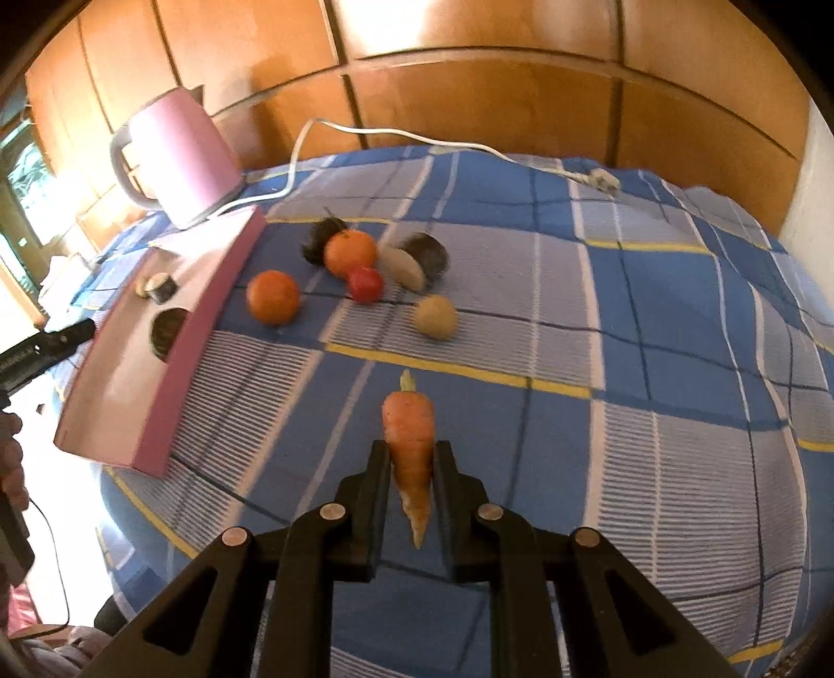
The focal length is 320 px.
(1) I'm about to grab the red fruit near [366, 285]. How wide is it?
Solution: My estimate is 0.025 m.
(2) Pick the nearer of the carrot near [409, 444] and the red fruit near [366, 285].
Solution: The closer one is the carrot.
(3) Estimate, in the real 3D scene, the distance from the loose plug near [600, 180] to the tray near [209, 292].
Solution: Close to 0.397 m.
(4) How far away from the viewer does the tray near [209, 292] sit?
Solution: 0.218 m, roughly.
